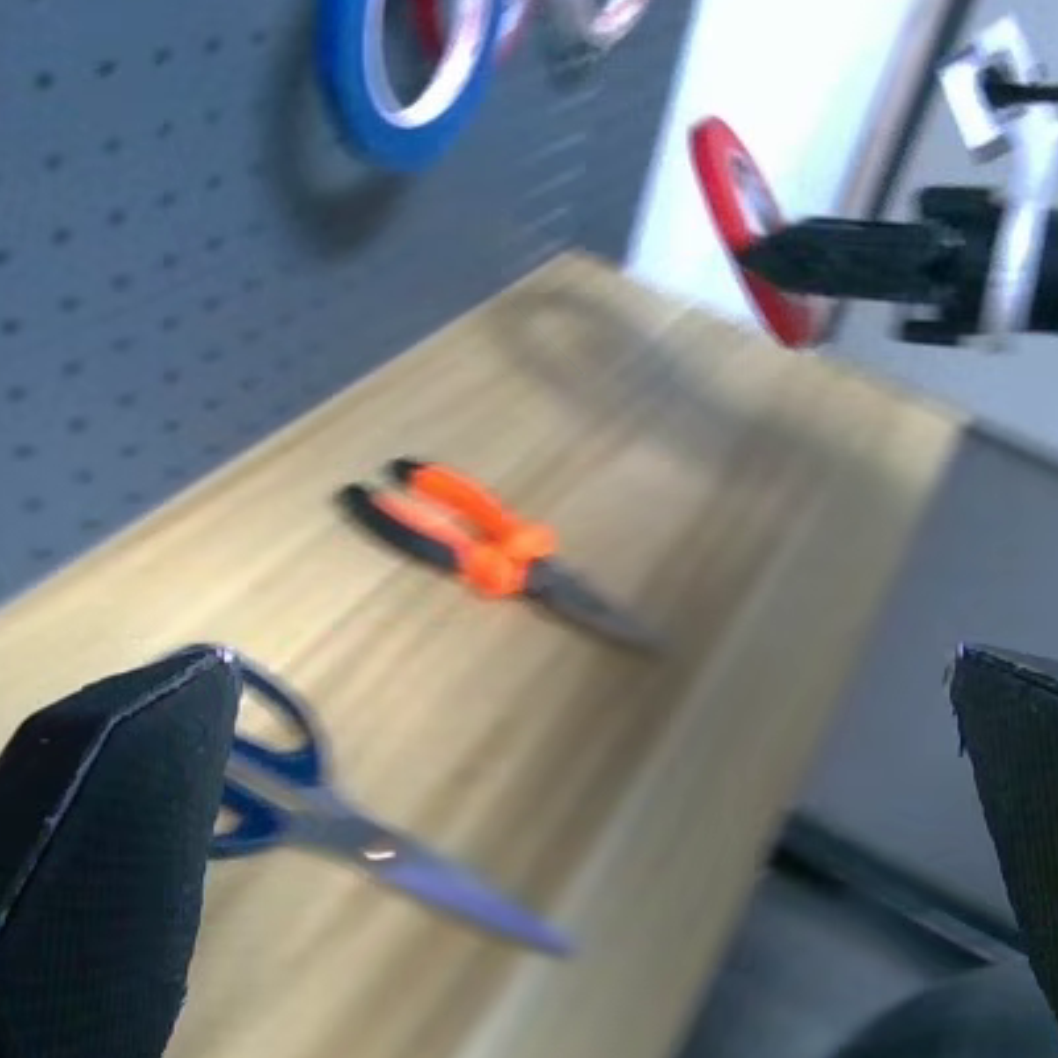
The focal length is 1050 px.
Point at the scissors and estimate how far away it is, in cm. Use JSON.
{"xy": [280, 800], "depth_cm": 34.4}
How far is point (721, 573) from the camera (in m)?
0.48
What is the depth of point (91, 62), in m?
0.31
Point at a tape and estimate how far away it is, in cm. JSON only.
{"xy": [399, 133], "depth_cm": 39.8}
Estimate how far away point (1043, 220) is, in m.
0.41
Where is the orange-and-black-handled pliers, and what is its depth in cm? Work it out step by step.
Pixel: (439, 515)
Endpoints: (388, 488), (637, 621)
Apparent size = sqrt((637 - 388)^2 + (621 - 488)^2) = 282 px
Actual size ≈ 12.8 cm
Depth = focal length * actual size / apparent size = 1050 * 12.8 / 282 = 47.7 cm
